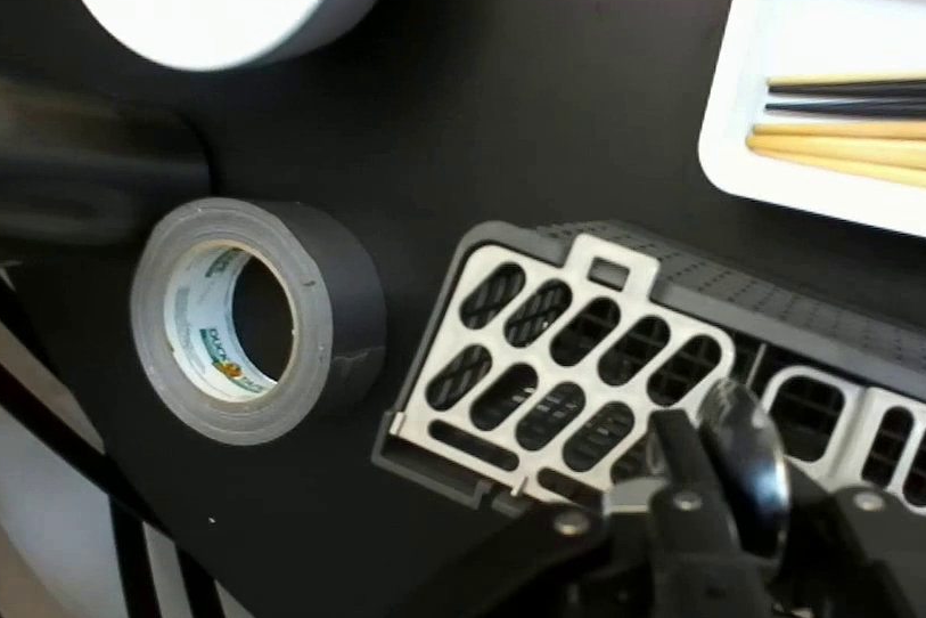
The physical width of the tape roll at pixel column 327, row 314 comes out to 13 centimeters.
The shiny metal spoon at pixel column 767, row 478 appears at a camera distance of 14 centimeters.
